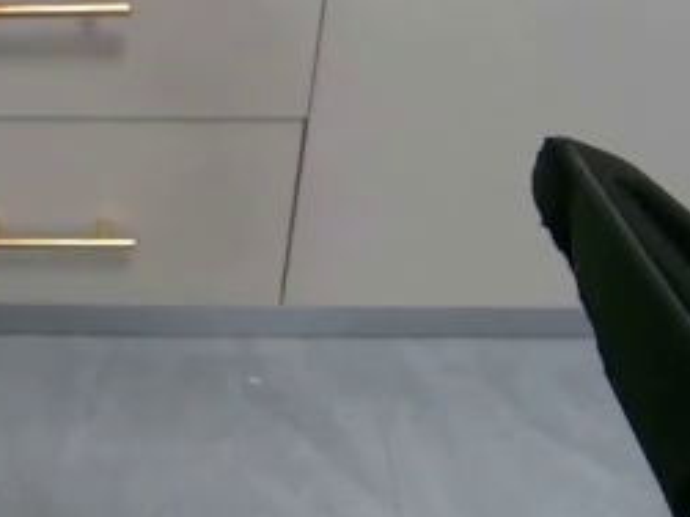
What's the range from the camera to the bottom drawer at (171, 199) in centimetres?
about 74.5 cm
What's the range from the camera to the surface at (166, 295) in centimetres?
about 86.0 cm
What's the range from the camera to the surface at (674, 111) in centimetres?
about 75.6 cm
What's the range from the camera to the surface at (441, 229) in centimetres?
about 82.3 cm
What's the range from the camera to the surface at (235, 72) in centimetres?
about 66.0 cm
